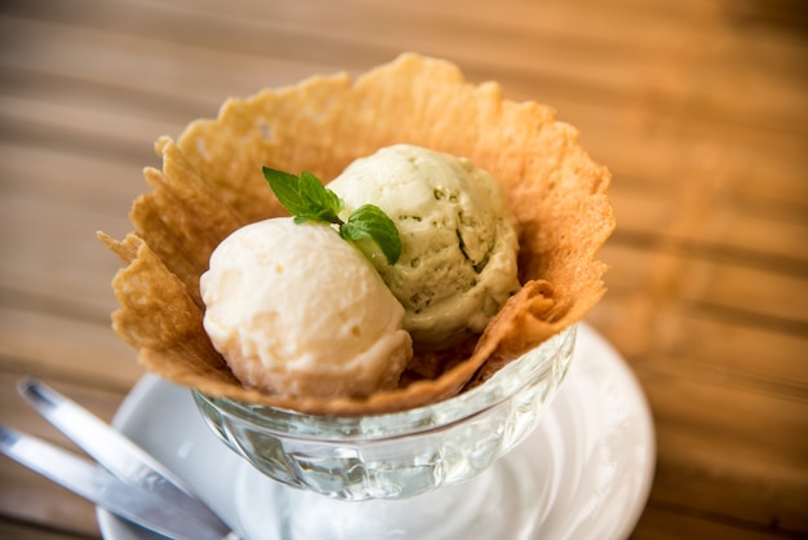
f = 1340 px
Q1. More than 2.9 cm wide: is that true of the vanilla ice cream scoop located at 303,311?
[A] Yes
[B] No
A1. [A]

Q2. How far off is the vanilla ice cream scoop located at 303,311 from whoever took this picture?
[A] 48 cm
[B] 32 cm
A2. [B]

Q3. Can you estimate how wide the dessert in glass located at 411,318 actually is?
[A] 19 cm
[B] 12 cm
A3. [B]

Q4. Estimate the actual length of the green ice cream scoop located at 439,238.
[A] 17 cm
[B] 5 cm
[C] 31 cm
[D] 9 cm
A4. [B]

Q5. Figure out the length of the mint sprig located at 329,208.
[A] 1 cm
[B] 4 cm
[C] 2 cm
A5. [B]

